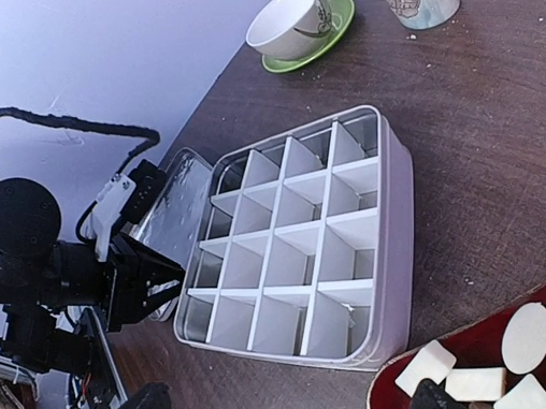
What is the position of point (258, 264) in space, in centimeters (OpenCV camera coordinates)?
(-1.2, 5.0, 30.0)

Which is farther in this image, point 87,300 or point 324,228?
point 87,300

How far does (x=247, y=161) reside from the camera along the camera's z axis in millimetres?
325

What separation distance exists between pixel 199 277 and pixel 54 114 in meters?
0.424

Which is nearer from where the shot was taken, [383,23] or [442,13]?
[442,13]

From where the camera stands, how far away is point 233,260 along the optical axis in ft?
0.957

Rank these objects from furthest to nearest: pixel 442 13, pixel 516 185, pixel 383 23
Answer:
pixel 383 23
pixel 442 13
pixel 516 185

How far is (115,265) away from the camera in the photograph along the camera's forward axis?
0.269m

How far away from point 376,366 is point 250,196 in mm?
173

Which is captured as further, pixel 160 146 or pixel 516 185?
pixel 160 146

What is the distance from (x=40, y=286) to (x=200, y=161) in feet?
0.980

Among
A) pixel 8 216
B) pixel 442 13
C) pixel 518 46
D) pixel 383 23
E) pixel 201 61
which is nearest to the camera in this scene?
pixel 8 216

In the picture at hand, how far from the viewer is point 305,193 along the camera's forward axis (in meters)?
0.292

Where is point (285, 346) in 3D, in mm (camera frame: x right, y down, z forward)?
(9, 103, 252)

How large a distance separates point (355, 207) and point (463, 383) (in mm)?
151

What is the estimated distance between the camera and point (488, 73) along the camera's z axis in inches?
10.25

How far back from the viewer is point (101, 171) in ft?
1.970

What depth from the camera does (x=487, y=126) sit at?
0.243 metres

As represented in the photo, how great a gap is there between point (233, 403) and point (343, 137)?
0.241m

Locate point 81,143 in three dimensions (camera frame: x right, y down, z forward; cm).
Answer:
(-33.1, -10.6, 56.6)

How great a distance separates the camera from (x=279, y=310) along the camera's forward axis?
25.7cm

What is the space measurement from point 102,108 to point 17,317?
365 millimetres

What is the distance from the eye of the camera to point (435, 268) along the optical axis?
0.745ft
